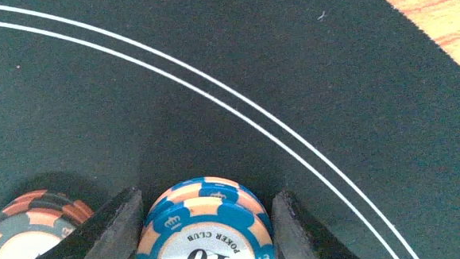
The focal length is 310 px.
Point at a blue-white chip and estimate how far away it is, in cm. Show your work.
Location: (206, 241)
Opposite edges: (141, 242), (271, 242)
Size in pixels = 271 - 141 = 130 px
Real size ≈ 3.7 cm
Depth = focal length × real size / size in pixels = 310 × 3.7 / 130 = 8.8 cm
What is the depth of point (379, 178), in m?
0.094
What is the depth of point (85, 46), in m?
0.096
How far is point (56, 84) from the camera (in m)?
0.098
